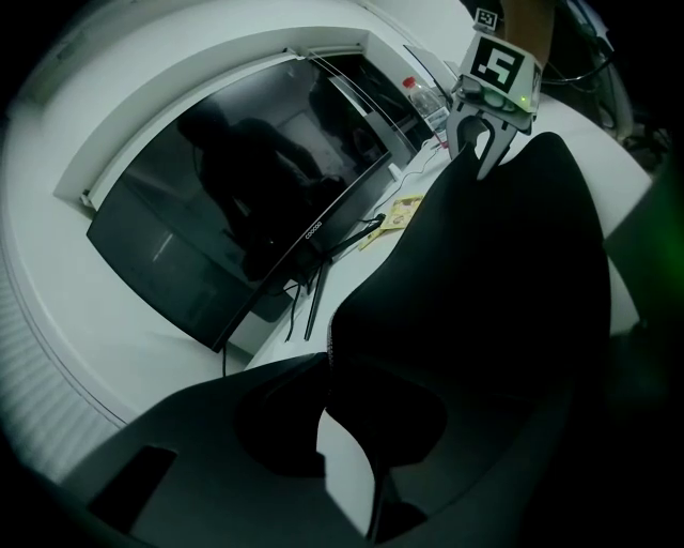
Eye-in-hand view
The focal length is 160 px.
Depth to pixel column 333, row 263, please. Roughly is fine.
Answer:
16 in
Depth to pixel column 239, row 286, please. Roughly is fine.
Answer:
10 in
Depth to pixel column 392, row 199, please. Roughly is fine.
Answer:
16 in
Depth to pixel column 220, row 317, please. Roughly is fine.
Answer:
10 in
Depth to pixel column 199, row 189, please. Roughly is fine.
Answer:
8 in
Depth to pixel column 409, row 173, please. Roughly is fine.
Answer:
18 in
